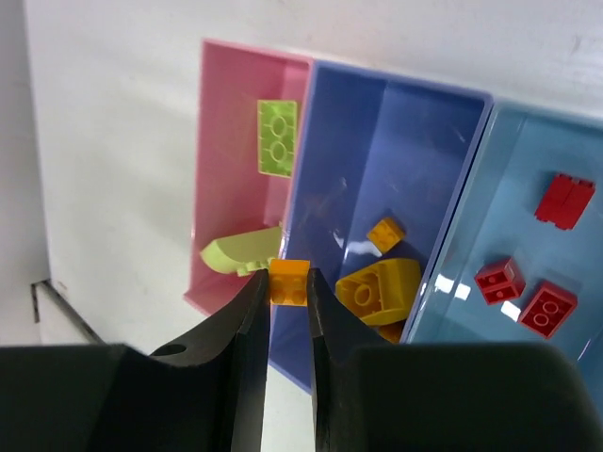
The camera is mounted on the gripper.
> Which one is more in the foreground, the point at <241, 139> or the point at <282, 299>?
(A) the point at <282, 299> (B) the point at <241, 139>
A
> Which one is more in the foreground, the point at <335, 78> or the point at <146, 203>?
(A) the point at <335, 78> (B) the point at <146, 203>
A
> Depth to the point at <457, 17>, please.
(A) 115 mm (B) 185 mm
B
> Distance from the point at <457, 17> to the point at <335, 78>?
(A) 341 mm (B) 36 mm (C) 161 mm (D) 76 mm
D
